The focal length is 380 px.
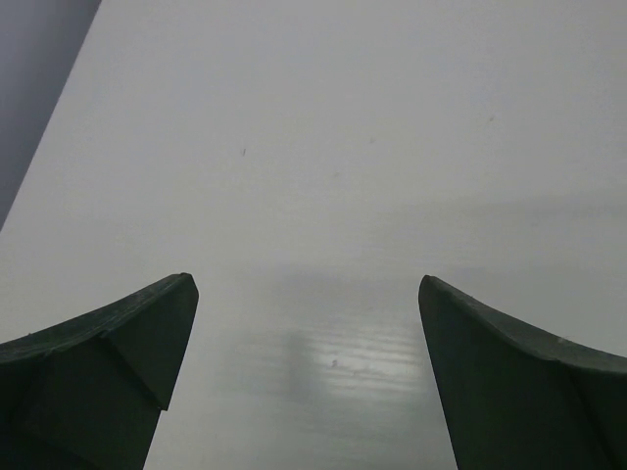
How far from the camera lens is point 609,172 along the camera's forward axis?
0.702 feet

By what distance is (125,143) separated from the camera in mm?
310

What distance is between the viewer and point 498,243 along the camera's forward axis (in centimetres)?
21.3

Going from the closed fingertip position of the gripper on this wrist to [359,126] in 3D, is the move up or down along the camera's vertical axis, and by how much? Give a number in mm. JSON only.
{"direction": "up", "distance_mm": 93}

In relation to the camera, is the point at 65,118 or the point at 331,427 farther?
the point at 65,118

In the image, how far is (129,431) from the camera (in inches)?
4.01

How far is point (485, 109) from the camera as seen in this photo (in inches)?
9.74

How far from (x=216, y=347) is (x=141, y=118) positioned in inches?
8.13

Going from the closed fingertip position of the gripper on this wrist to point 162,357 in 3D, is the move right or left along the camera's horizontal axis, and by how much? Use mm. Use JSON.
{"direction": "left", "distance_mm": 45}

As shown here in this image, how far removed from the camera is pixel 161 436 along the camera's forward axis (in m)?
0.213

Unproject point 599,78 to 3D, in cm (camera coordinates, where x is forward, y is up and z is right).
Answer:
(23.8, 10.0, 17.7)

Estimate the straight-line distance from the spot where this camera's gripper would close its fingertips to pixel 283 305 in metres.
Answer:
0.082

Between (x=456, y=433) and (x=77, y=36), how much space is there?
1.602 ft

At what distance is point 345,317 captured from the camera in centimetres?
21.6

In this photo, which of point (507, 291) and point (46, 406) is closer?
point (46, 406)

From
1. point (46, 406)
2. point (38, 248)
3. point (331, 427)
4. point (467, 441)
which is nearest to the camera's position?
point (46, 406)

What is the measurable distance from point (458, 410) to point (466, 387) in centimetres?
1.0

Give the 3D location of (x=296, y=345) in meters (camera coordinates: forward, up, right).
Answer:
(0.216, -0.060, -0.012)

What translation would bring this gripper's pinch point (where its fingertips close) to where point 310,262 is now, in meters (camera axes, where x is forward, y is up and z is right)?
(0.084, 0.002, 0.000)

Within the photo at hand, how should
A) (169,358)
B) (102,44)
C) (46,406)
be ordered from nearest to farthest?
(46,406) < (169,358) < (102,44)

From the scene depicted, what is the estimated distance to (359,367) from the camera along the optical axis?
204 millimetres

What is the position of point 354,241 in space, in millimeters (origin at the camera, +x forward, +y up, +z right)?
(232, -2, 22)

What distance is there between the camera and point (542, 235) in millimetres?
209

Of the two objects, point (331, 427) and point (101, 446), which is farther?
point (331, 427)

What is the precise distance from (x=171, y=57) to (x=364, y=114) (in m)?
0.193

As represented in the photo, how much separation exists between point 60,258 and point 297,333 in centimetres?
19.3

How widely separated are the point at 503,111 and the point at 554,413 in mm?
226
